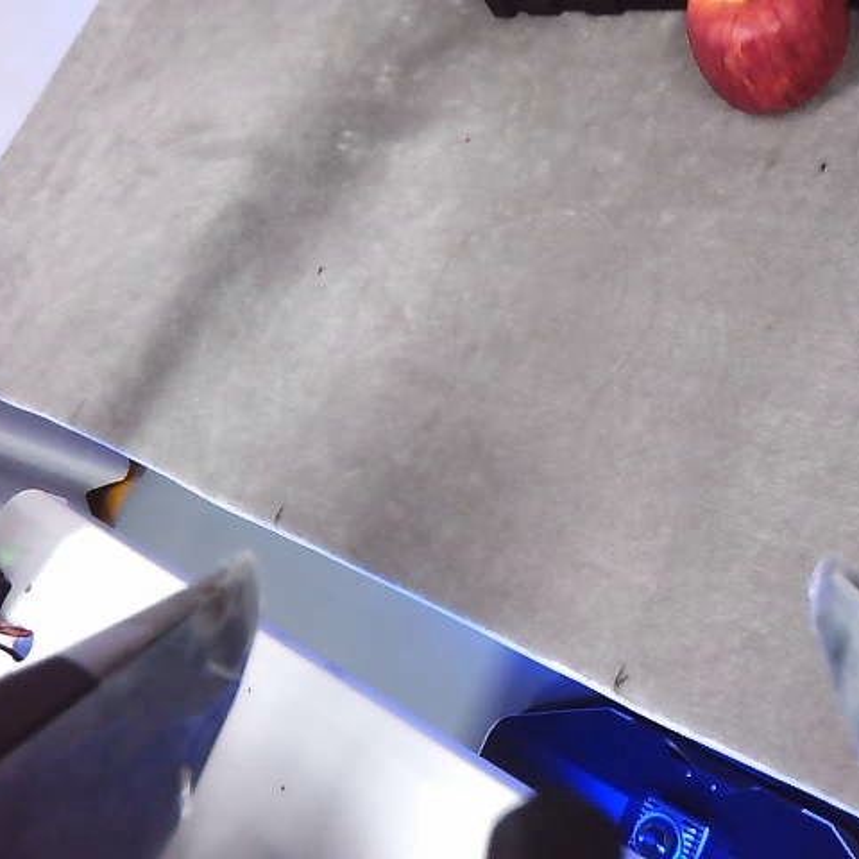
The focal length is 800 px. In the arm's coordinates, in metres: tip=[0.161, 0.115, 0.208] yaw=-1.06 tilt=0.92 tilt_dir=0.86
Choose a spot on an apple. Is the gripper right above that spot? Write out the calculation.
Apple: pixel (768, 54)
Where the gripper would land: (761, 727)
Offset right in the picture ≈ 0.044 m
Offset up in the picture ≈ 0.263 m
Picture right, in the arm's axes = (cos(yaw), sin(yaw)) = (cos(-1.06), sin(-1.06)) = (0.489, -0.872)
Picture up, in the arm's axes = (-sin(yaw), cos(yaw)) = (0.872, 0.489)
Move = offset right * picture right + offset up * picture up = 0.044 * (0.489, -0.872) + 0.263 * (0.872, 0.489) = (0.251, 0.090) m
New position = tip + move = (0.161, 0.115) + (0.251, 0.090) = (0.412, 0.205) m
Distance to move = sqrt(0.251^2 + 0.090^2) = 0.267 m
Lined up (within 0.02 m)? 0.267 >= 0.02, so no
